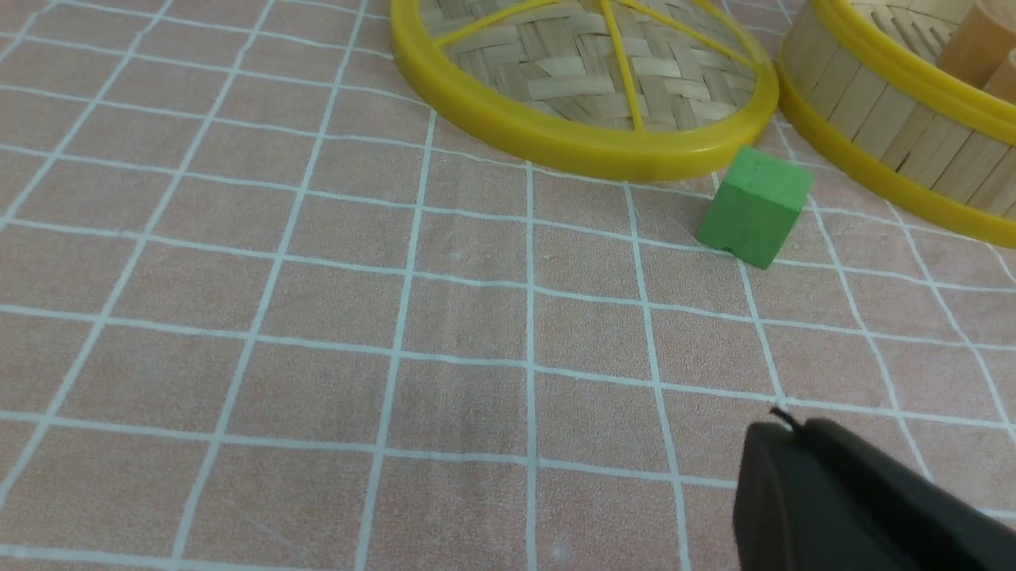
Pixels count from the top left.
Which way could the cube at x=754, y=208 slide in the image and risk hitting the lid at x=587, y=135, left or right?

Left

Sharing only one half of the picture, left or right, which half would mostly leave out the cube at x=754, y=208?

Left

